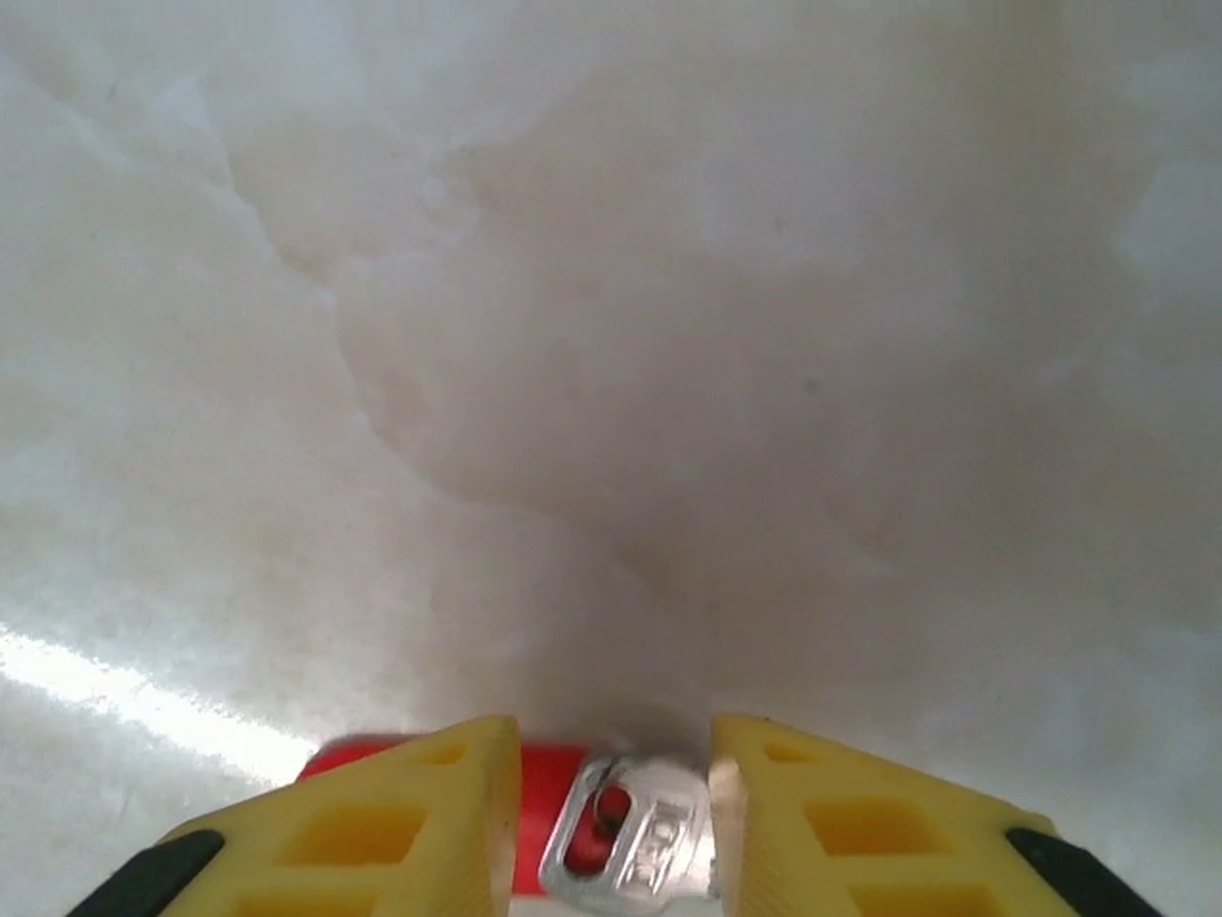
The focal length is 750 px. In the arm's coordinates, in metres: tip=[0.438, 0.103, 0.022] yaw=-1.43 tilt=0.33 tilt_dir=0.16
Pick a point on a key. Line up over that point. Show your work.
Key: at (621, 837)
Where the gripper would land: (616, 708)
Offset right in the image ~ 0.002 m
Offset up in the image ~ -0.017 m
Image right, in the arm's axes = (cos(yaw), sin(yaw)) = (cos(-1.43), sin(-1.43)) = (0.140, -0.990)
Image up, in the arm's axes = (-sin(yaw), cos(yaw)) = (0.990, 0.140)
Move = offset right * image right + offset up * image up = 0.002 * (0.140, -0.990) + (-0.017) * (0.990, 0.140) = (-0.017, -0.004) m
Goal = tip + move = (0.438, 0.103) + (-0.017, -0.004) = (0.421, 0.099) m
Length of the move = sqrt((-0.017)**2 + (-0.004)**2) = 0.017 m
Lined up to begin with (within 0.02 m)? 0.017 < 0.02, so yes
